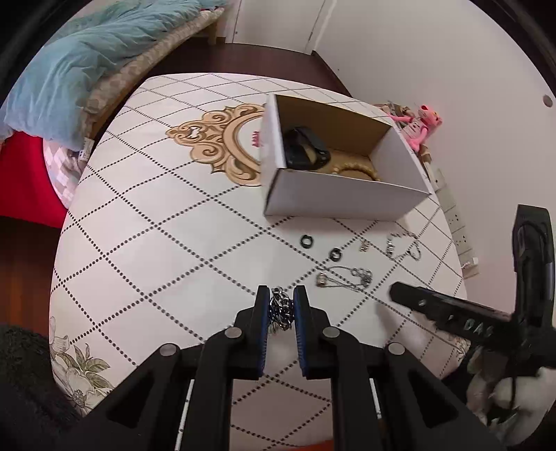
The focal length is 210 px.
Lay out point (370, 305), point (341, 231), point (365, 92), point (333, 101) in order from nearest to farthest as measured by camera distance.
point (370, 305)
point (341, 231)
point (333, 101)
point (365, 92)

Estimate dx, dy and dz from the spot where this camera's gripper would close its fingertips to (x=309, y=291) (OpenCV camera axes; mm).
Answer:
(27, 16, 59)

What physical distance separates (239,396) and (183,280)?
0.110m

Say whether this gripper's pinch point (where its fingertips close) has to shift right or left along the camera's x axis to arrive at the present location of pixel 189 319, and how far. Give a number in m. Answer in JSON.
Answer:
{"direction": "left", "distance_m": 0.074}

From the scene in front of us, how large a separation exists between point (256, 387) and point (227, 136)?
276 millimetres

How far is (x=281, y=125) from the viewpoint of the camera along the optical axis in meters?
0.235

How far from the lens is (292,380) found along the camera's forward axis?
0.151 meters

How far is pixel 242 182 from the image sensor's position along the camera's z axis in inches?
8.67

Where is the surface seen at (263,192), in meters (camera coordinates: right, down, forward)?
(-0.017, -0.044, 0.209)

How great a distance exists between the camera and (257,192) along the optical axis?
0.722 ft

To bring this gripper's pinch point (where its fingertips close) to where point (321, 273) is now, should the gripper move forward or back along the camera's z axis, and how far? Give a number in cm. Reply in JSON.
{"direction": "forward", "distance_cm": 6.7}

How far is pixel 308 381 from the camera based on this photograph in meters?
0.153

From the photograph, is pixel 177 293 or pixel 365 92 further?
pixel 365 92

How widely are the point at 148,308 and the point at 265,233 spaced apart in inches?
5.04

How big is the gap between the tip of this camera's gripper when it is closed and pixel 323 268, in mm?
83

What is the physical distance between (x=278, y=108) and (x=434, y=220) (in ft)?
0.975

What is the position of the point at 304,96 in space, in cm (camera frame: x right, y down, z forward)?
(4.7, -26.5, 34.0)

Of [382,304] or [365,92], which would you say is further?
[365,92]

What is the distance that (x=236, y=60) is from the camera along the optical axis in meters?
1.261

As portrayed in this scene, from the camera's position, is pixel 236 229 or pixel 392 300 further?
pixel 236 229

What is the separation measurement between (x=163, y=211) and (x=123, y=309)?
102mm

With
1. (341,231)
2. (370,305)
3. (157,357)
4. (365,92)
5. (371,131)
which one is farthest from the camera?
(365,92)

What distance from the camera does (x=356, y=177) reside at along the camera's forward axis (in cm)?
26.7

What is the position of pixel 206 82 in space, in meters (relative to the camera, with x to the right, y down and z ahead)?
(-0.134, -0.280, 0.297)

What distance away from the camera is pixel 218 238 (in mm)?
188

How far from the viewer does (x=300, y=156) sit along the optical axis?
0.758ft

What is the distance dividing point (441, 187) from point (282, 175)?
0.830 m
